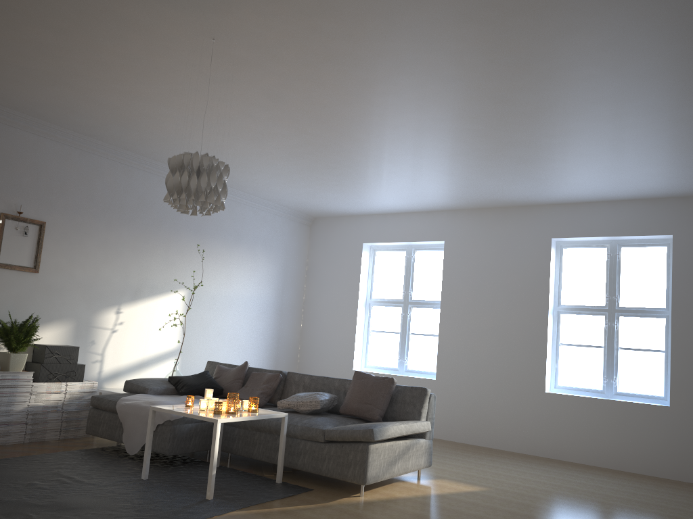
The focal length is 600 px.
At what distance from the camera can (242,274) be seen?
7.55 metres

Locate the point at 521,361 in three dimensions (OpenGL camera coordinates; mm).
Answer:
(1964, -1037, -6737)

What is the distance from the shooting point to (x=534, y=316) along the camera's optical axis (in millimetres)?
6726

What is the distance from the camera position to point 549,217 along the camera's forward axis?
22.3 ft

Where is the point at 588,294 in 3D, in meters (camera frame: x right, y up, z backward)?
(2.70, -0.28, -6.69)

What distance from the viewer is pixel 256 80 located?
13.5 ft

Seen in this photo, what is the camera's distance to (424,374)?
25.0 ft

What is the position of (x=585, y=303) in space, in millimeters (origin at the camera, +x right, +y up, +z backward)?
(2667, -381, -6689)

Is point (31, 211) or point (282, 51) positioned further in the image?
point (31, 211)

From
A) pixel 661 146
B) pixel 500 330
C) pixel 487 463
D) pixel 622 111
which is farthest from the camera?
pixel 500 330

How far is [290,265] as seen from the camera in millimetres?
8339

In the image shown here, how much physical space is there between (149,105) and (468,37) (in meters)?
2.64

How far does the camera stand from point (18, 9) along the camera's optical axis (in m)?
3.41

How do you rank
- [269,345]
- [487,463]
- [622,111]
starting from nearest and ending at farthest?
[622,111] → [487,463] → [269,345]

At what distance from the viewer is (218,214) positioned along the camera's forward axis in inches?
283

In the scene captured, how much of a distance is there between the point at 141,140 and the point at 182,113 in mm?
1017

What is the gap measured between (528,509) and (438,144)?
2933 mm

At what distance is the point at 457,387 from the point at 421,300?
49.4 inches

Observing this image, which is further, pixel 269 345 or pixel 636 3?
pixel 269 345

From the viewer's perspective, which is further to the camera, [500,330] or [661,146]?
[500,330]

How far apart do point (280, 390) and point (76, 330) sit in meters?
2.02

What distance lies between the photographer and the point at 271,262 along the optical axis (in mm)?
7992

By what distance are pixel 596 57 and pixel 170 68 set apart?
8.78 feet
